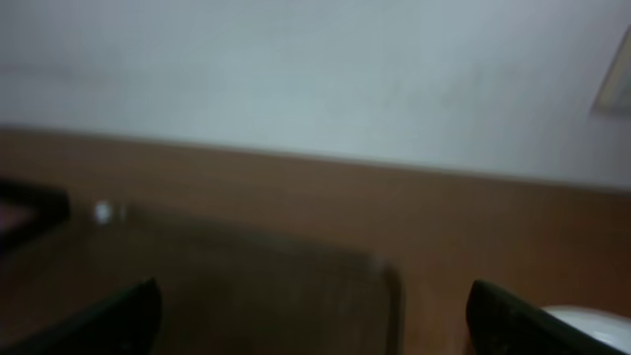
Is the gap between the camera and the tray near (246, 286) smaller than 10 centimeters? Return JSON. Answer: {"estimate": false}
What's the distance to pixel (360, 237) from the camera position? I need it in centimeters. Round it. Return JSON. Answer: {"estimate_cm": 42}
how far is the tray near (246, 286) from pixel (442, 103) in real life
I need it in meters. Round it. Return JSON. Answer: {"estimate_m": 0.44}
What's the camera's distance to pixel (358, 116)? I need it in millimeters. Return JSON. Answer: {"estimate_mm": 594}
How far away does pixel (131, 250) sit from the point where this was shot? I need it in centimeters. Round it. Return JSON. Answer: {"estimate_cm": 38}
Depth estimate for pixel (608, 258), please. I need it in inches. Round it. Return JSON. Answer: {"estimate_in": 16}
